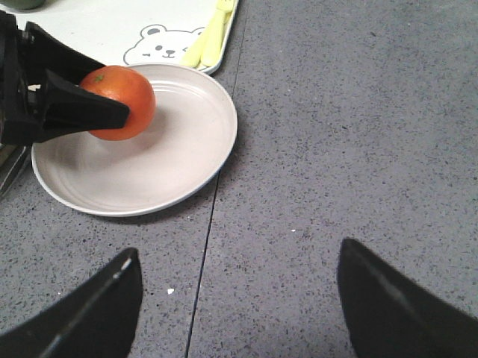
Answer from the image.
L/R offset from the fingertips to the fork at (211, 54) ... 4 cm left
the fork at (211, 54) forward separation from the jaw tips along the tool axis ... 37 cm
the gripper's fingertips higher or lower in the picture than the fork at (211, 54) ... lower
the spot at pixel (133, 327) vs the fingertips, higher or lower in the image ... lower
